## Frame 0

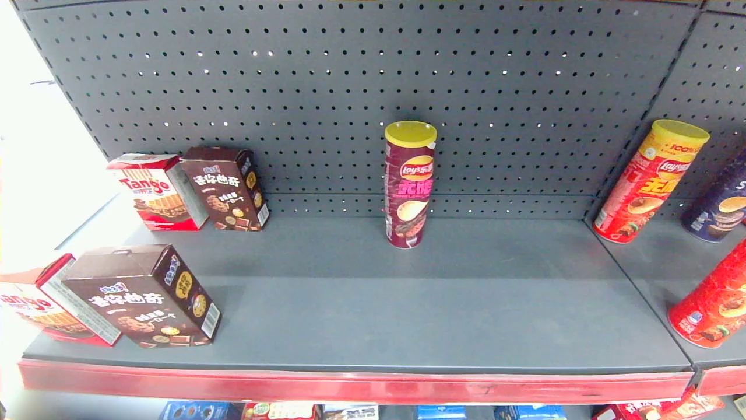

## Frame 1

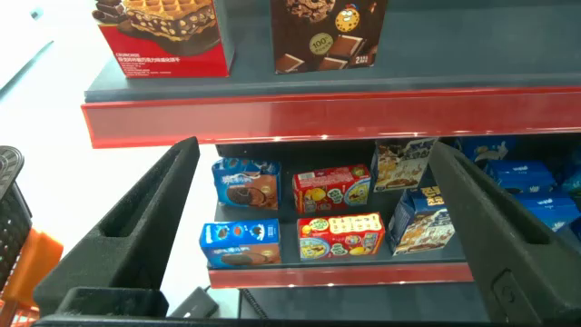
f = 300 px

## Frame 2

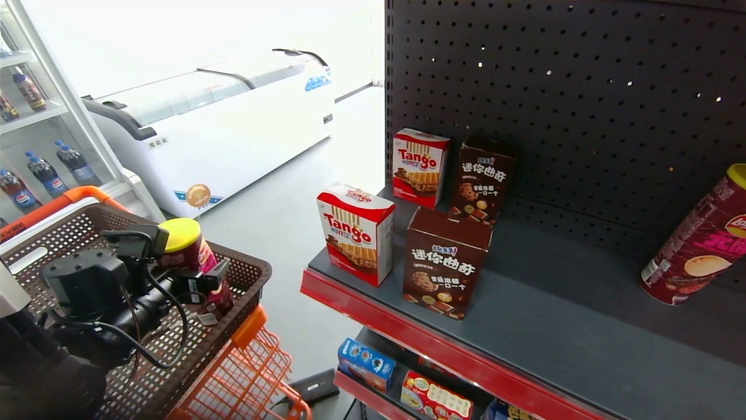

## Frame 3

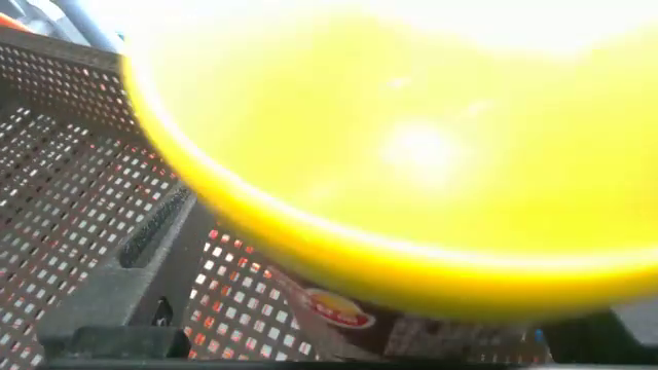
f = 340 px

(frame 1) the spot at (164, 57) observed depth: 24.4 centimetres
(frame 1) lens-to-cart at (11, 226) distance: 28.6 centimetres
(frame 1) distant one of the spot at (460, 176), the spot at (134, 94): the spot at (134, 94)
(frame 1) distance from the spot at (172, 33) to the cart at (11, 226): 24.9 centimetres
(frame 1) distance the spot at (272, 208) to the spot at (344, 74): 41.2 centimetres
